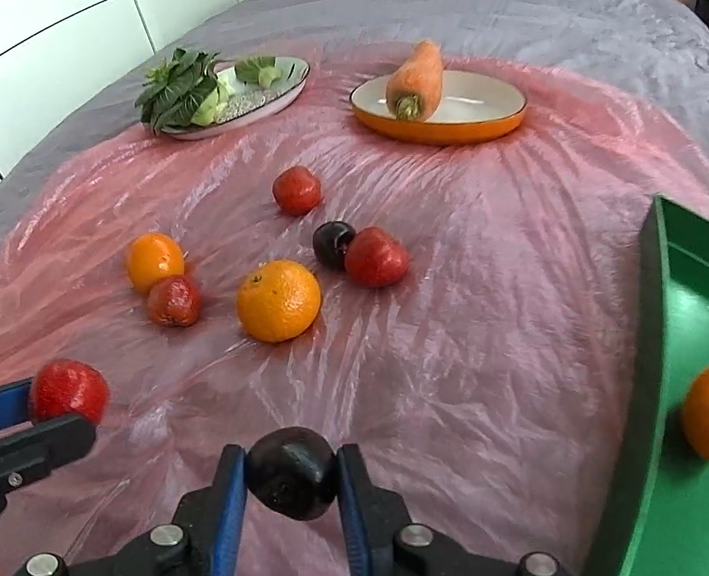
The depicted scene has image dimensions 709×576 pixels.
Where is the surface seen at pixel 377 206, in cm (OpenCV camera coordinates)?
(1.6, -5.4, 27.3)

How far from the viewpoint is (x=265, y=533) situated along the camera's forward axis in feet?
0.469

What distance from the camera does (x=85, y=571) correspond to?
0.055 metres

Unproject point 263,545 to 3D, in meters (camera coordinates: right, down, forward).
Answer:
(-0.034, 0.101, 0.140)

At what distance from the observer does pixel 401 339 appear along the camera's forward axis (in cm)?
20.1

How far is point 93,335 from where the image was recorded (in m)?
0.226

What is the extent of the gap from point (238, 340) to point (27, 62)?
1.108 metres

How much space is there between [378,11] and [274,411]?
2.602 feet

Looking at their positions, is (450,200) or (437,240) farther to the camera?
(450,200)

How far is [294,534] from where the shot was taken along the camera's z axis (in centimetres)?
14.2

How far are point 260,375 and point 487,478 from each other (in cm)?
11.8

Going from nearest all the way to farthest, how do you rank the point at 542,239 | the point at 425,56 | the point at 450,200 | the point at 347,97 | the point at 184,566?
1. the point at 184,566
2. the point at 542,239
3. the point at 450,200
4. the point at 425,56
5. the point at 347,97

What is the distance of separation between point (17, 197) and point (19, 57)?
27.35 inches

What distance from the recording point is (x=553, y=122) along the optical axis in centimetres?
33.6

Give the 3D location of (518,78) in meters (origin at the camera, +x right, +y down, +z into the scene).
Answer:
(0.183, -0.230, 0.388)

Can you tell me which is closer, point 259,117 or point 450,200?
point 450,200

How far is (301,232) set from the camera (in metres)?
0.269

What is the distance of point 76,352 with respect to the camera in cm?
21.8

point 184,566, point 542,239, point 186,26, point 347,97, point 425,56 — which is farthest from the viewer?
point 186,26

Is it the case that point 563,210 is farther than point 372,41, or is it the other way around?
point 372,41

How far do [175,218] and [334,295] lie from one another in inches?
5.84

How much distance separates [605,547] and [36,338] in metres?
0.349

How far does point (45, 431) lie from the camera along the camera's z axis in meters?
0.105
